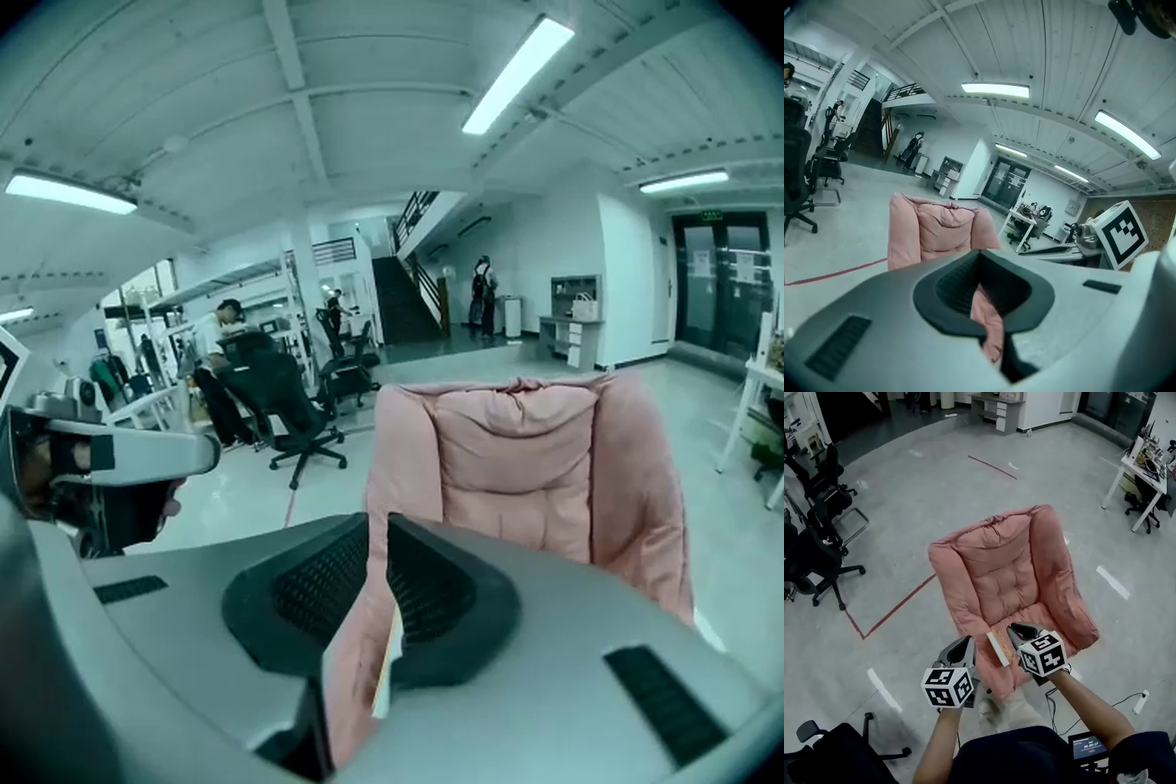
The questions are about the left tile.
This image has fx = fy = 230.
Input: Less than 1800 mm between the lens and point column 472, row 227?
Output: no
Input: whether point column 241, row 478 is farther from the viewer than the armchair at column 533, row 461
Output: yes
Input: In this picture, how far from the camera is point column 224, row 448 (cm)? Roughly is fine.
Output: 203 cm
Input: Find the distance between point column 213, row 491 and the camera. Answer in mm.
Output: 1483 mm
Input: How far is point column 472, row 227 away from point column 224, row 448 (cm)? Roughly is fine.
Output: 561 cm
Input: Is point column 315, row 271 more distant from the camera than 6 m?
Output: no
